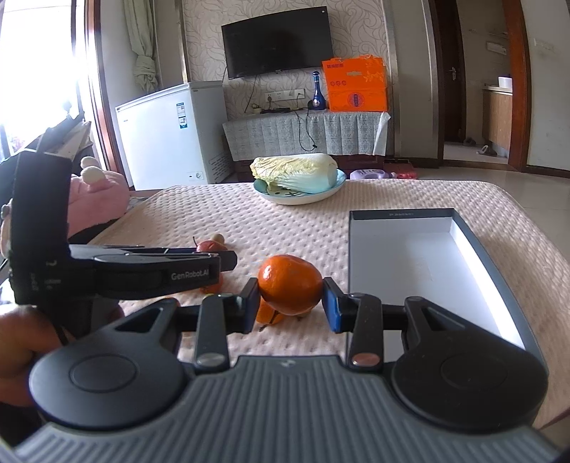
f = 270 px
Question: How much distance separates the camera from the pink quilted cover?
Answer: Around 0.46 m.

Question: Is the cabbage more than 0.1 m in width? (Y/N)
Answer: N.

